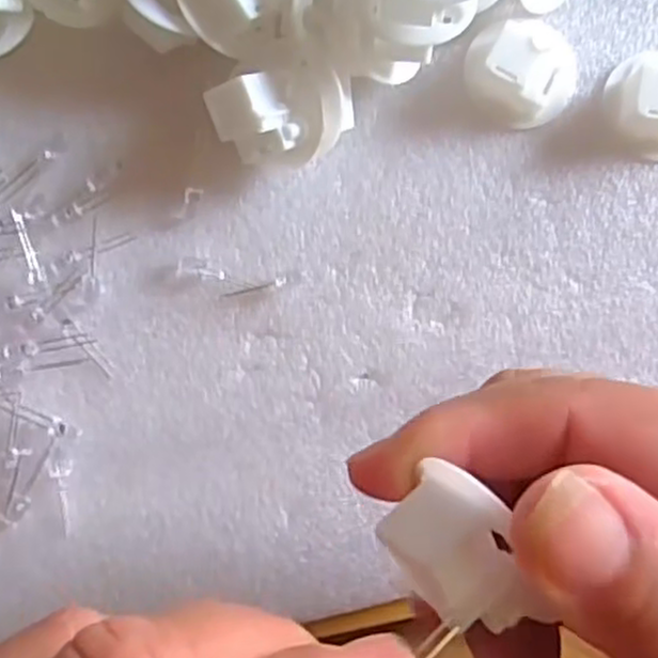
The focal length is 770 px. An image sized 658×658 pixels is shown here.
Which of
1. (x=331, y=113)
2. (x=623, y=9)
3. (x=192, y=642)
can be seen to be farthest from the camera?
(x=623, y=9)

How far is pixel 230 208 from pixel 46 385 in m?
0.07

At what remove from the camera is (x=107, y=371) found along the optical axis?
225 mm

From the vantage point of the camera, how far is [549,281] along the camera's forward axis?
0.23m

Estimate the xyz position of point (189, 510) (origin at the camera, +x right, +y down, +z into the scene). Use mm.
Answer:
(-39, 51, 226)

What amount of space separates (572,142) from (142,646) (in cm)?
18.4

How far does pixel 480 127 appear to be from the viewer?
22.5 centimetres

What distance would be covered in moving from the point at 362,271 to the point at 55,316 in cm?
8.8

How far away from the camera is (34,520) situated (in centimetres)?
22.5

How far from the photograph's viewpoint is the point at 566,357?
225 mm

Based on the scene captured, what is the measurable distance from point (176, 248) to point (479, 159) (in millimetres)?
93

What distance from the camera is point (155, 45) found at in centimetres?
21.8

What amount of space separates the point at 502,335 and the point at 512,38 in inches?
3.36

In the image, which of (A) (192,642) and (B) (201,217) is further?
(B) (201,217)

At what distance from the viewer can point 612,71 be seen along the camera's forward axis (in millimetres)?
224

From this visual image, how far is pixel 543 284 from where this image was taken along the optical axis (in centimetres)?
22.5

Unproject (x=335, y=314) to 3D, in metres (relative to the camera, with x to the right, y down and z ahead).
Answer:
(0.002, -0.004, 0.225)

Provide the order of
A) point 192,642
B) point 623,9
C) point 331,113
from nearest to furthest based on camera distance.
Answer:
point 192,642, point 331,113, point 623,9

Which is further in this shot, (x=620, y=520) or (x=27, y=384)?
(x=27, y=384)

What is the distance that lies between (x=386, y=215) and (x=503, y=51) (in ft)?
0.19

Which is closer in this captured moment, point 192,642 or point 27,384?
point 192,642

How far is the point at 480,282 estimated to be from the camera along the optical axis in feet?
0.74

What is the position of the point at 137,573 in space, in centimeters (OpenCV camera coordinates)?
(-5.3, 6.8, 22.5)
